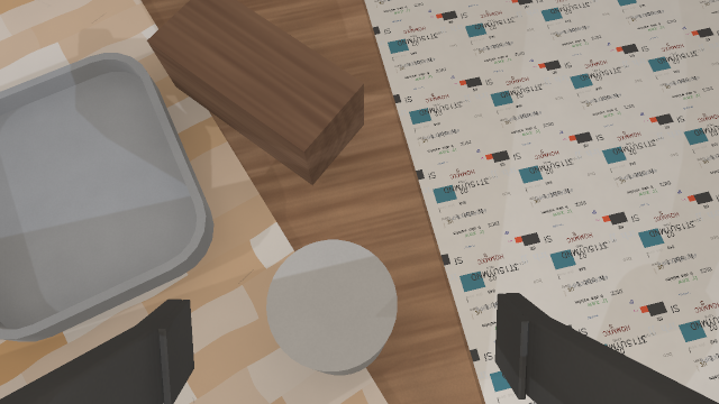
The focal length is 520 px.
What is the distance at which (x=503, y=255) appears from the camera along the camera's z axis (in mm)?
1077

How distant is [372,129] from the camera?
285 millimetres

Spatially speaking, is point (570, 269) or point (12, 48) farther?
point (570, 269)

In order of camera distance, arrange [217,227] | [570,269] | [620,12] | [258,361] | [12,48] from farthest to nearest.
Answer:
1. [620,12]
2. [570,269]
3. [12,48]
4. [217,227]
5. [258,361]

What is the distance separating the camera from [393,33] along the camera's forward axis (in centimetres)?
126.3

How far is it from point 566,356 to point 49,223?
0.823ft

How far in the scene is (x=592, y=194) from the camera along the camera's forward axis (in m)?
1.120

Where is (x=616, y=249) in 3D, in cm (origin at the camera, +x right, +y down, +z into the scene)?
(53.5, 10.0, 107.9)

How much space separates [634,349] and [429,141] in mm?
589

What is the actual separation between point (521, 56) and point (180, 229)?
1.147m

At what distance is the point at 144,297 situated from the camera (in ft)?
0.829

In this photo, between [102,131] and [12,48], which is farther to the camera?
[12,48]

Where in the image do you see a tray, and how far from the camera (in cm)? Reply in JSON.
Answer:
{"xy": [91, 196], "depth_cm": 26.7}

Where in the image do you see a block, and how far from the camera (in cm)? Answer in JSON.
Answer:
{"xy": [262, 83], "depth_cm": 24.5}

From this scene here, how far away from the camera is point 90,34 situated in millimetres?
304

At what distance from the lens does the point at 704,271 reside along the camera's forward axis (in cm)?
106.3

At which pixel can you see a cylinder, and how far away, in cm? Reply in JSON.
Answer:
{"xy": [331, 306], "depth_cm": 18.0}

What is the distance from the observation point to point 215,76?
9.68 inches

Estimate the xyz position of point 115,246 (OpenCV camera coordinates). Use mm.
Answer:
(-122, 22, 258)

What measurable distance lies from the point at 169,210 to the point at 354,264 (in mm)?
125
